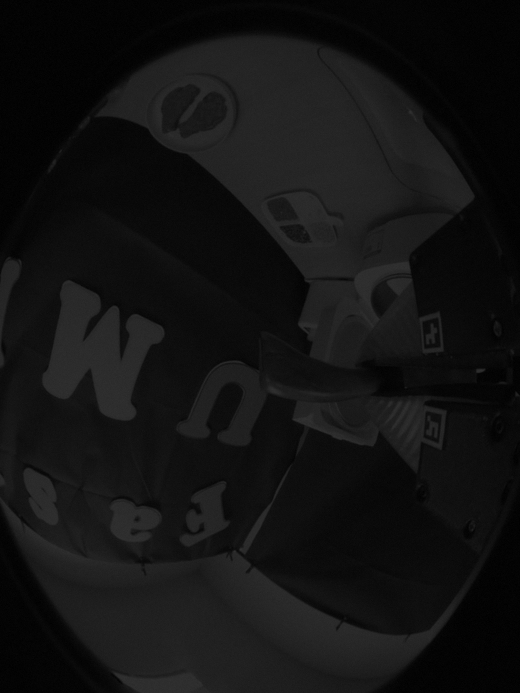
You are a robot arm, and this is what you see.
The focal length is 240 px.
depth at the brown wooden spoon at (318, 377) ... 10.2 cm
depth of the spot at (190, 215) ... 49.5 cm
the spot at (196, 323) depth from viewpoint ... 60.5 cm
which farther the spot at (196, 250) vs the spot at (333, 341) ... The spot at (196, 250)
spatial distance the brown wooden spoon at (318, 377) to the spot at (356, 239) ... 50.6 cm
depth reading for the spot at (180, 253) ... 51.1 cm
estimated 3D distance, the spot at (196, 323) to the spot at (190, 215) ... 29.2 cm
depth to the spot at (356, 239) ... 46.3 cm
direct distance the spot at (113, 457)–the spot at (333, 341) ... 73.7 cm
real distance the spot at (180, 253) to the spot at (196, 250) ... 4.4 cm
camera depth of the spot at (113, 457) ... 51.3 cm
